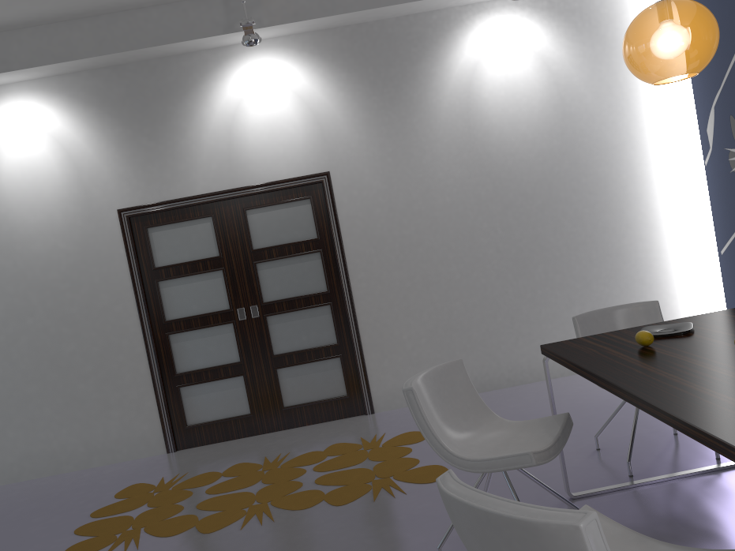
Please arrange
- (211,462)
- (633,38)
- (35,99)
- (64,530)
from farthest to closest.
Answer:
1. (35,99)
2. (211,462)
3. (64,530)
4. (633,38)

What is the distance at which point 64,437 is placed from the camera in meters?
5.82

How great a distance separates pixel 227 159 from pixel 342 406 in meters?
2.27

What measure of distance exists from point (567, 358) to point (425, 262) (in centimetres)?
288

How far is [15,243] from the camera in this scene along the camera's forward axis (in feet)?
18.8

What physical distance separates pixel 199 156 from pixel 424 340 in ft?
7.87

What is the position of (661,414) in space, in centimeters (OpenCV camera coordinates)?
(90, 42, 212)

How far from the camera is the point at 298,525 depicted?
378cm

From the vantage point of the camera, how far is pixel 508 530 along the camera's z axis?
155 centimetres

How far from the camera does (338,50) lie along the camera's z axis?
5.75m

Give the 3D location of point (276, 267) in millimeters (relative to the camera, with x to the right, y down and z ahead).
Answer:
(-757, -69, 5849)

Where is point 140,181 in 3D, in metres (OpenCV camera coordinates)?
(-1.85, -0.76, 5.75)

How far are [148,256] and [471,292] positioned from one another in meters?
2.70

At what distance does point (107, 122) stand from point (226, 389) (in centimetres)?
239

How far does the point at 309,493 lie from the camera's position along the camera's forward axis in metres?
4.23

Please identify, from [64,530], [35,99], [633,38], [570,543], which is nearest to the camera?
[570,543]

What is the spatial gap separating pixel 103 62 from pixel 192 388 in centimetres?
272

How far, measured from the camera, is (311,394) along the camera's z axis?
5.90 metres

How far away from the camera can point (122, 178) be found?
5.74 metres

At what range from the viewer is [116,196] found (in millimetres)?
5744

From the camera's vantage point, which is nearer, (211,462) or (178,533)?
(178,533)

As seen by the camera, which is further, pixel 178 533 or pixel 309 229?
pixel 309 229

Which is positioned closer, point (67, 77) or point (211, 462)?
point (211, 462)
